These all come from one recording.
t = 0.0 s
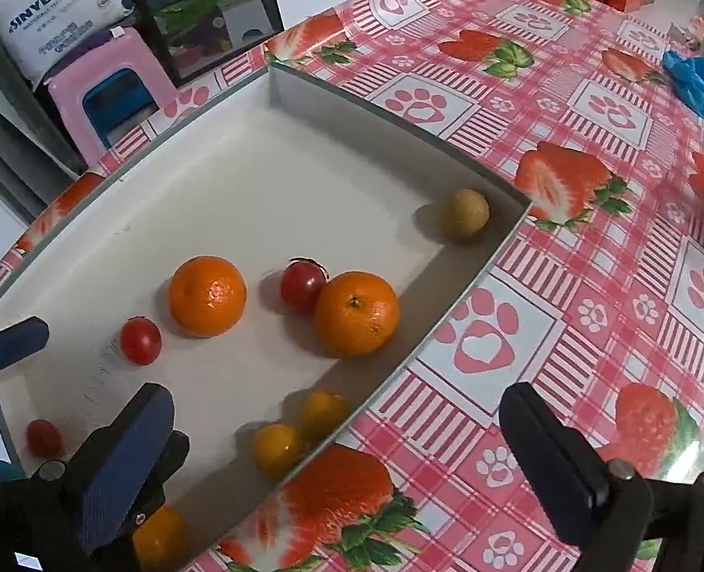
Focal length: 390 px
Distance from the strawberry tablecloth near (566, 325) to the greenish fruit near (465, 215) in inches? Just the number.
3.1

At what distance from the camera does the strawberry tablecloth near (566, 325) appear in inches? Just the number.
7.0

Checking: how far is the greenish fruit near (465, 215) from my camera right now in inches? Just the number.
7.4

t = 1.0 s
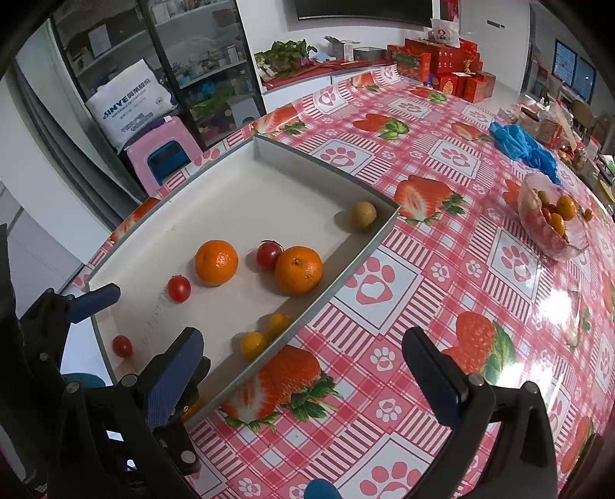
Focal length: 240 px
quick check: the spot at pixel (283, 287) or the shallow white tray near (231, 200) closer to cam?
spot at pixel (283, 287)

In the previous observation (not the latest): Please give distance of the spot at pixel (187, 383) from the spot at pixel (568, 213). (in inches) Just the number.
9.3

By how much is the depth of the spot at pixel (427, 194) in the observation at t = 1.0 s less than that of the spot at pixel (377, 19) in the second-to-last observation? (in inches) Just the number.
3.2

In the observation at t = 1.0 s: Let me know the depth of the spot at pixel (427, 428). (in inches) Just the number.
4.9

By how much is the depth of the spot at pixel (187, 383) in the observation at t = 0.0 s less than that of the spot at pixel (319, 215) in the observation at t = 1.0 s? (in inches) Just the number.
2.1

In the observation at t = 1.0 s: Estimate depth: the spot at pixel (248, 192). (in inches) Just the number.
10.4

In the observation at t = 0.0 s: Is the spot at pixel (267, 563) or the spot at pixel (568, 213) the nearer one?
spot at pixel (267, 563)

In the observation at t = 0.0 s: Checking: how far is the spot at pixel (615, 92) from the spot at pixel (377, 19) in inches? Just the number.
9.5

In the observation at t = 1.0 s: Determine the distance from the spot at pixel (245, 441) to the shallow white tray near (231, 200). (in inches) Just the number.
9.7

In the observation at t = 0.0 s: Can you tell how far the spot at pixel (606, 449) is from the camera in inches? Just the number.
5.7

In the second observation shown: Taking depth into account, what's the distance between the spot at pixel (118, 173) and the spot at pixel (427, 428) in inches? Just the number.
51.9

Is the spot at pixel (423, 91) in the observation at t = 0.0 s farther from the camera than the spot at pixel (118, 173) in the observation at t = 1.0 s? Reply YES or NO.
NO.

